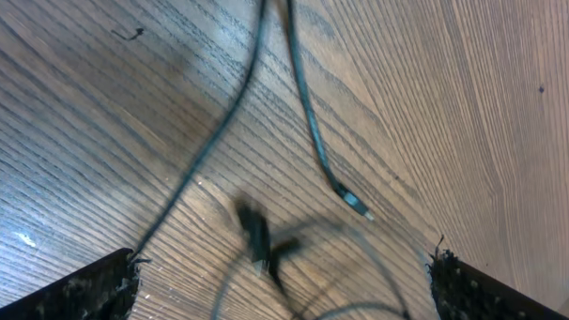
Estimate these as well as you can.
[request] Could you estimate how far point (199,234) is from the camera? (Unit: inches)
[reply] About 7.9 inches from the camera.
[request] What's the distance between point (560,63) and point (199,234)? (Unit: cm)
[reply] Somewhere around 39.2 centimetres.
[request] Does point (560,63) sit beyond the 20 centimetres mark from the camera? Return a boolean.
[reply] True
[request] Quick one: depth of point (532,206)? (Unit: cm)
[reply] I'd estimate 42.6 centimetres.
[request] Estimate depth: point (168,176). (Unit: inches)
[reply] I'd say 7.0 inches.
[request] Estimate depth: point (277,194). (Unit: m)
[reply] The depth is 0.217 metres.
